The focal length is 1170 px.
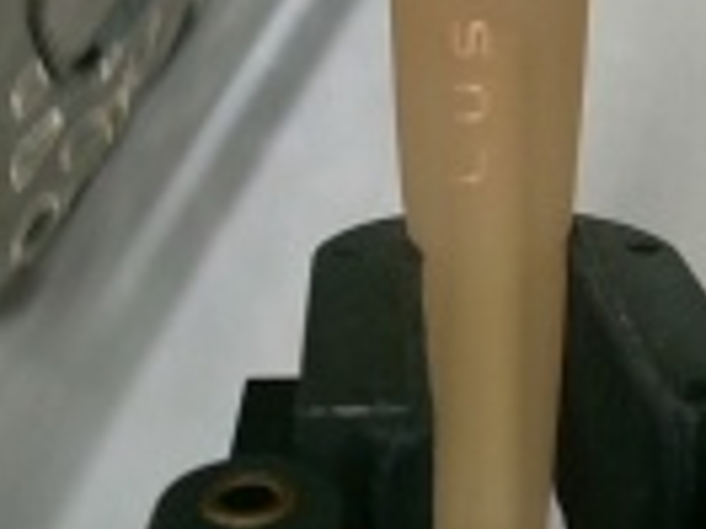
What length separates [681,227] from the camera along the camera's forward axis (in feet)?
0.66

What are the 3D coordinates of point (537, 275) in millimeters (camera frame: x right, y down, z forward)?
(13, 1, 85)

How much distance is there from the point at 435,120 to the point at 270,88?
0.13 metres

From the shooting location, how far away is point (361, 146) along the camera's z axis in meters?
0.20

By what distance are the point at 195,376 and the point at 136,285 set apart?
18 mm

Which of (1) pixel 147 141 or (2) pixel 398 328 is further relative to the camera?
(1) pixel 147 141

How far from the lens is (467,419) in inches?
3.37

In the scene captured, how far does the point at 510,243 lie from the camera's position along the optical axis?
0.08 m

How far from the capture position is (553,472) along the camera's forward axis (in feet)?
0.30

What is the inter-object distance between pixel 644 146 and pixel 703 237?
1.9cm

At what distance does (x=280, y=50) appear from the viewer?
20.7 cm

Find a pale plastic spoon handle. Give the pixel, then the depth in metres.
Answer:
[489,130], 0.080 metres

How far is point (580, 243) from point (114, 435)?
115 mm

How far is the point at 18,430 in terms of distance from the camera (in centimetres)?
18.6

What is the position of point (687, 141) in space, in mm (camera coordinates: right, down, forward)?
(60, -22, 205)

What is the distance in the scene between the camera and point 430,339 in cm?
8.6
